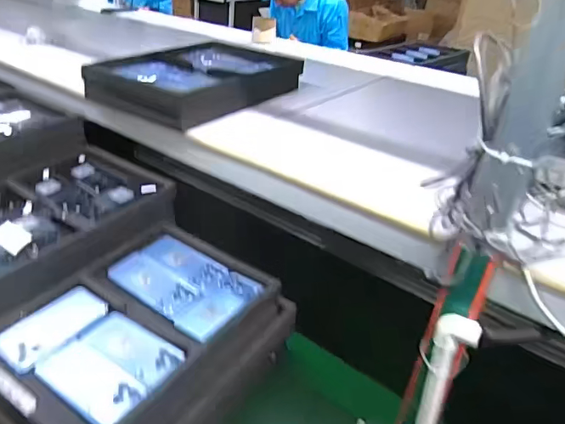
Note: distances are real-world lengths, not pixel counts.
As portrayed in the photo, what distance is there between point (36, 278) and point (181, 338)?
0.836 ft

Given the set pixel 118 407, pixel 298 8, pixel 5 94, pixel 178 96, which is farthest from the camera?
pixel 298 8

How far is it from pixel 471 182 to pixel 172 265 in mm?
527

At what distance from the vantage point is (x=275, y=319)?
0.845 m

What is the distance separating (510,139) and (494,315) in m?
0.241

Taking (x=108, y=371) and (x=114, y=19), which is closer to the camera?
(x=108, y=371)

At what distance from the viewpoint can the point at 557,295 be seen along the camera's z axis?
60.7 centimetres

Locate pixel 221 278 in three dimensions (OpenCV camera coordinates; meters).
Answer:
(-0.113, 0.121, 0.858)

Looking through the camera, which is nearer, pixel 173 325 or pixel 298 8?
pixel 173 325

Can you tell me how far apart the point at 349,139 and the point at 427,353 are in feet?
1.646

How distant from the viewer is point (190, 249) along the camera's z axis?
90.7 centimetres

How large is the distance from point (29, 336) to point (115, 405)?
187 mm

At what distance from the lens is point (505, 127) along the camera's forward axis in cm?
52.8

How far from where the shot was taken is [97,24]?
82.25 inches

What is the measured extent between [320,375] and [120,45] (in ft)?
6.167

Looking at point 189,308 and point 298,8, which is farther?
point 298,8

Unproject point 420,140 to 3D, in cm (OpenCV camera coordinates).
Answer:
(27.8, -14.7, 100.2)

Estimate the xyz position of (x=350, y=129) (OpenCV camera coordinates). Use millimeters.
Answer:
(144, -179, 1041)

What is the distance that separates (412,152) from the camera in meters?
0.996

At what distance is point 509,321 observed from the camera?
0.632m

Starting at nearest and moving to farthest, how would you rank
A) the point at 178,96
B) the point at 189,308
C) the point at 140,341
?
the point at 140,341 < the point at 189,308 < the point at 178,96

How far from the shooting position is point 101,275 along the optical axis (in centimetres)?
79.7

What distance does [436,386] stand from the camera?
0.667 meters
